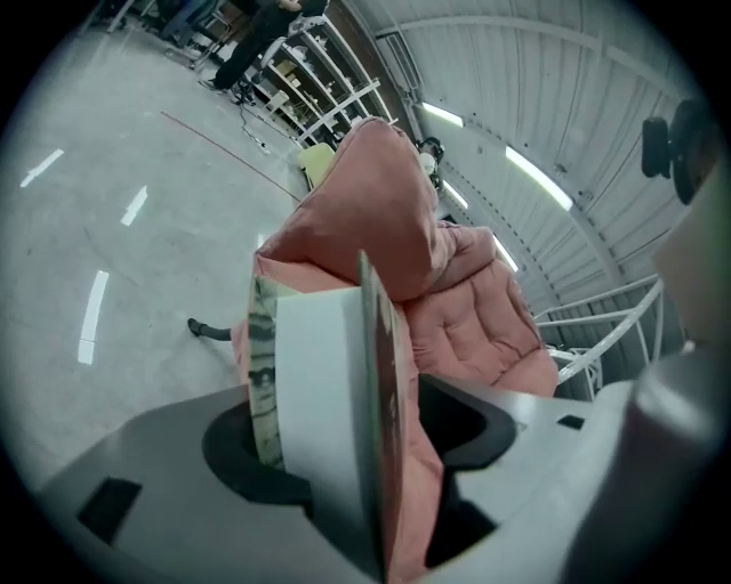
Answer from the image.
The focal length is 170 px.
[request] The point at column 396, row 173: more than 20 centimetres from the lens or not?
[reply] nope
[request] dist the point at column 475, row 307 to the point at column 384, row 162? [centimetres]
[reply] around 52.6 centimetres
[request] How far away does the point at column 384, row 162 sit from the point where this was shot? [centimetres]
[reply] around 12.6 centimetres
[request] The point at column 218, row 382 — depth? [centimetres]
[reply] around 33.8 centimetres
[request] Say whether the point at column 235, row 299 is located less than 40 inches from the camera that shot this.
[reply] yep
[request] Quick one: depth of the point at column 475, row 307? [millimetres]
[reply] around 499 millimetres
